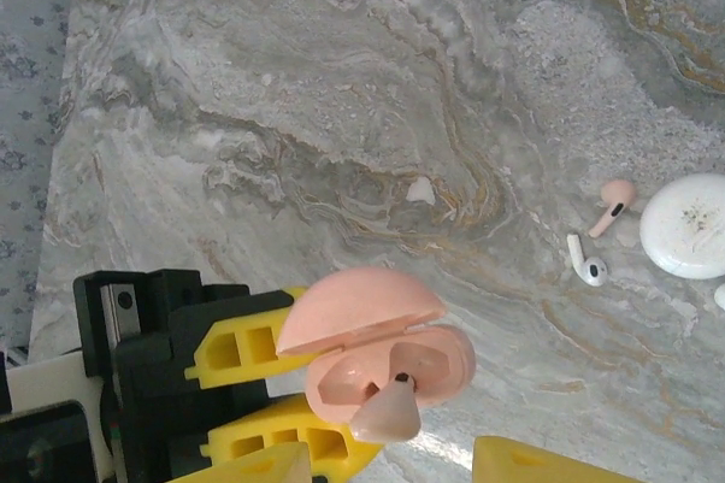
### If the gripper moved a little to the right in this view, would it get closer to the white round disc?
Yes

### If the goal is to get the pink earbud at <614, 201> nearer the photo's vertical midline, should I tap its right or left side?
Right

